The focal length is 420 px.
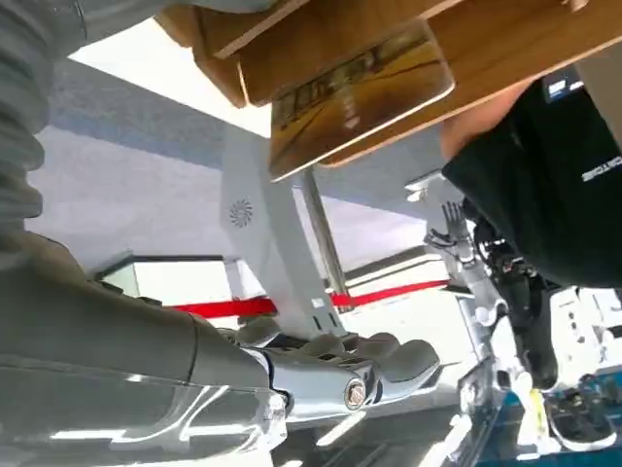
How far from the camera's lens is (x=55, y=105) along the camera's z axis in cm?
148.7

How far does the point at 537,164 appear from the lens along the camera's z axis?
2.134ft

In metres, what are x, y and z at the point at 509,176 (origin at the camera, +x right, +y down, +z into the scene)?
(0.319, -0.091, 0.661)

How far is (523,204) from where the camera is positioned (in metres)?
0.654

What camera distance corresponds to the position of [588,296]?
1.791m

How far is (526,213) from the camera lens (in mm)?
653

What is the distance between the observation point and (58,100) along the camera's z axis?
1.472 metres

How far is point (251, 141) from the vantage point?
4.615 ft

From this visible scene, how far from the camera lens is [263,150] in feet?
4.637

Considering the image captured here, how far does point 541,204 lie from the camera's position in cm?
64.4

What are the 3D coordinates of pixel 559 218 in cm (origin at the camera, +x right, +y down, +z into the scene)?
(38.5, -2.3, 63.5)
